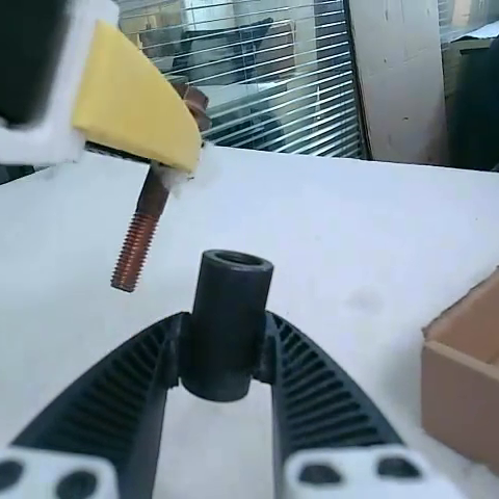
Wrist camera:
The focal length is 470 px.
Input: I want to know how far the short black threaded sleeve is from the camera. Answer in inches.
Output: Approximately 4.6 inches.
Input: To pick up the short black threaded sleeve, how wide is it across, in inches?
Output: It measures about 0.8 inches.
Input: What is the real-world size of the short black threaded sleeve at its longest, in inches?
Output: I'd put the short black threaded sleeve at 1.5 inches.
